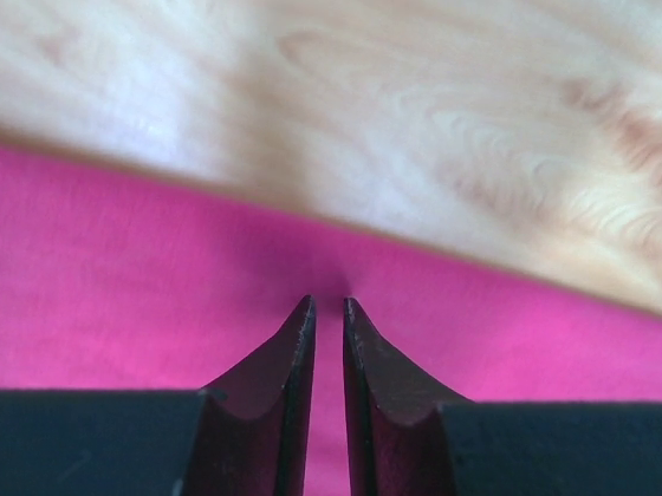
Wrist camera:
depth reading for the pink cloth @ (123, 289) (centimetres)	14.0
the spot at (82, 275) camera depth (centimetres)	13.6
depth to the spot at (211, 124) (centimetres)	12.4
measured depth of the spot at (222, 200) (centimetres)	13.2
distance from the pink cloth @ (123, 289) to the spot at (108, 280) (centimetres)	0.5
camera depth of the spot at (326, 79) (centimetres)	12.3
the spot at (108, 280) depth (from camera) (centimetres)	13.8
